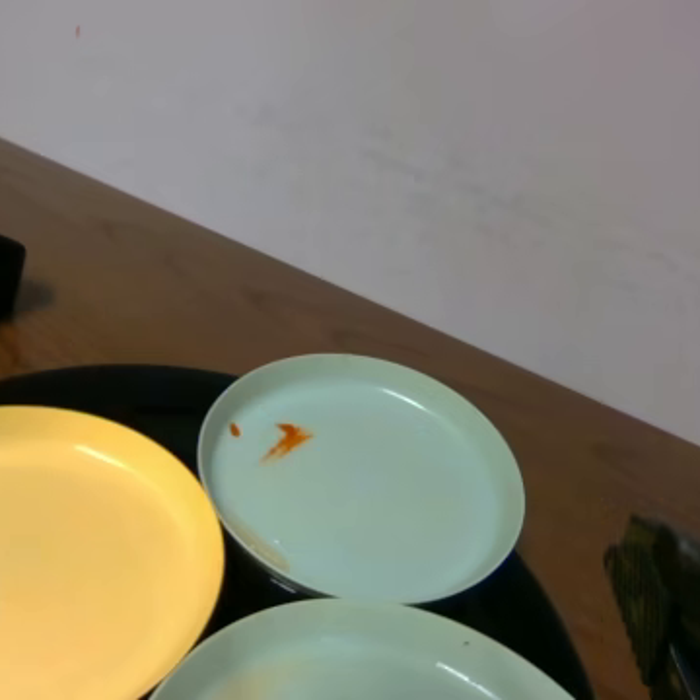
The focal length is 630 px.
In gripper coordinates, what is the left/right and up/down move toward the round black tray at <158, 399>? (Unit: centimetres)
8.2cm left, then 12.7cm down
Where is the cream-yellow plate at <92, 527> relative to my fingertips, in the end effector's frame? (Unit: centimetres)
9.5cm left, then 13.7cm down, then 17.1cm forward
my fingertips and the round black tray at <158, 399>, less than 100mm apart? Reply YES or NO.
NO
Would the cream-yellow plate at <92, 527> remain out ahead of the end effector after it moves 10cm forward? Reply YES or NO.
YES
